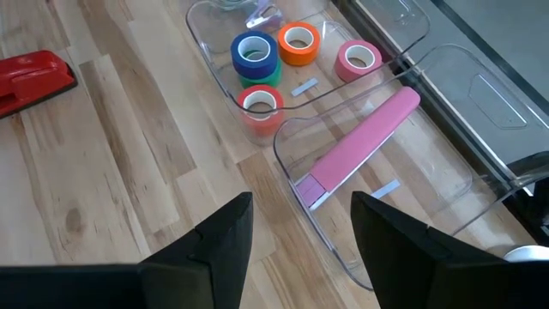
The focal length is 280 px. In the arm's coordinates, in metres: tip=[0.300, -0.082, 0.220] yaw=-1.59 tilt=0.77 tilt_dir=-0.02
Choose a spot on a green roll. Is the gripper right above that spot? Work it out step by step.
Green roll: pixel (271, 81)
Going straight down, the gripper lands at: (288, 252)
Gap right in the picture ≈ -0.020 m
Gap up in the picture ≈ 0.221 m
Picture right, in the arm's axes = (cos(yaw), sin(yaw)) = (cos(-1.59), sin(-1.59)) = (-0.019, -1.000)
Picture up, in the arm's axes = (-sin(yaw), cos(yaw)) = (1.000, -0.019)
Move = gap right × picture right + gap up × picture up = -0.020 × (-0.019, -1.000) + 0.221 × (1.000, -0.019) = (0.221, 0.016) m
Goal = tip + move = (0.300, -0.082) + (0.221, 0.016) = (0.521, -0.066) m
Distance to move = √(0.221² + 0.016²) = 0.222 m
Lined up (within 0.02 m)? 0.222 ≥ 0.02, so no
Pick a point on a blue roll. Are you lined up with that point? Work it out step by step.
Blue roll: pixel (254, 41)
Going straight down, the gripper lands at: (288, 252)
Gap right in the picture ≈ -0.043 m
Gap up in the picture ≈ 0.261 m
Picture right, in the arm's axes = (cos(yaw), sin(yaw)) = (cos(-1.59), sin(-1.59)) = (-0.019, -1.000)
Picture up, in the arm's axes = (-sin(yaw), cos(yaw)) = (1.000, -0.019)
Move = gap right × picture right + gap up × picture up = -0.043 × (-0.019, -1.000) + 0.261 × (1.000, -0.019) = (0.262, 0.038) m
Goal = tip + move = (0.300, -0.082) + (0.262, 0.038) = (0.562, -0.044) m
Distance to move = √(0.262² + 0.038²) = 0.265 m
Lined up (within 0.02 m)? 0.265 ≥ 0.02, so no
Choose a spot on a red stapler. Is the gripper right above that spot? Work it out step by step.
Red stapler: pixel (37, 75)
Going straight down, the gripper lands at: (288, 252)
Gap right in the picture ≈ -0.317 m
Gap up in the picture ≈ 0.206 m
Picture right, in the arm's axes = (cos(yaw), sin(yaw)) = (cos(-1.59), sin(-1.59)) = (-0.019, -1.000)
Picture up, in the arm's axes = (-sin(yaw), cos(yaw)) = (1.000, -0.019)
Move = gap right × picture right + gap up × picture up = -0.317 × (-0.019, -1.000) + 0.206 × (1.000, -0.019) = (0.212, 0.313) m
Goal = tip + move = (0.300, -0.082) + (0.212, 0.313) = (0.512, 0.231) m
Distance to move = √(0.212² + 0.313²) = 0.378 m
Lined up (within 0.02 m)? 0.378 ≥ 0.02, so no
